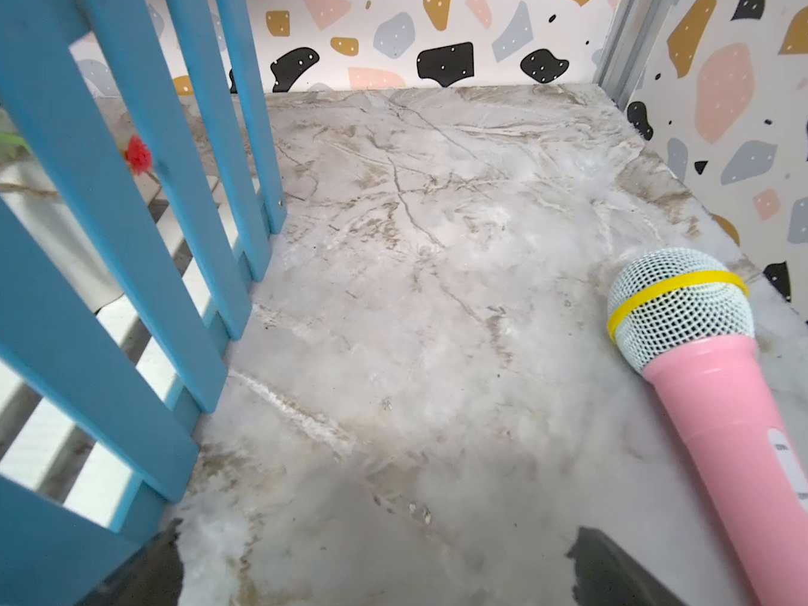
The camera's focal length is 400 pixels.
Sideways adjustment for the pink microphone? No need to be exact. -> 12 cm right.
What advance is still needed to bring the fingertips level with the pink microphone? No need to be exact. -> 8 cm.
